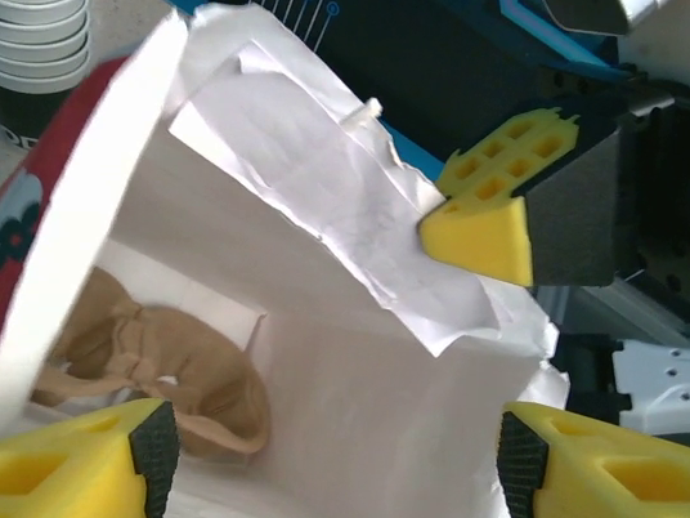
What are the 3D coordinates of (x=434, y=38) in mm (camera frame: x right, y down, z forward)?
(107, -265, 594)

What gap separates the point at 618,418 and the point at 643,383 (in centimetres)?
3.2

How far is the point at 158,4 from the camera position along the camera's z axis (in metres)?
0.634

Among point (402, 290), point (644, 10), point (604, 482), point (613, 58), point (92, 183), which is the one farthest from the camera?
point (613, 58)

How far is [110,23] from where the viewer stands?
58.2 cm

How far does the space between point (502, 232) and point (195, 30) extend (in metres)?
0.111

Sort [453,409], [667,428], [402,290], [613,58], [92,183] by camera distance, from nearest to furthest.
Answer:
[92,183], [402,290], [453,409], [667,428], [613,58]

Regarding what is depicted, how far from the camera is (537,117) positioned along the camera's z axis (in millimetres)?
182

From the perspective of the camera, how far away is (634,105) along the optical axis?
0.515 feet

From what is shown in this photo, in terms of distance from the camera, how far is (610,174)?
0.159 meters

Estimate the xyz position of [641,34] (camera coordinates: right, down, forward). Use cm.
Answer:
(10.1, -7.6, 17.0)

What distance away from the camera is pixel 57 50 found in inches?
14.23

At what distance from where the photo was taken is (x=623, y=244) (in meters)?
0.177

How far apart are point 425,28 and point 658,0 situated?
1.606 ft

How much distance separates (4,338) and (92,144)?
45 millimetres

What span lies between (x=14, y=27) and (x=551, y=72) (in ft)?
1.142

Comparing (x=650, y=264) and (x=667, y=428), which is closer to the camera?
(x=650, y=264)

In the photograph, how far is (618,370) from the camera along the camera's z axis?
38.7 centimetres

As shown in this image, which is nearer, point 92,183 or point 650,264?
point 92,183

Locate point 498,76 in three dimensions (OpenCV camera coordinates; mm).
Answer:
(182, -217, 593)

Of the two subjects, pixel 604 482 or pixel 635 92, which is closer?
pixel 604 482

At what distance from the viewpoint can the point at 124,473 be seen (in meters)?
0.073

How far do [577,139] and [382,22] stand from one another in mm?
516
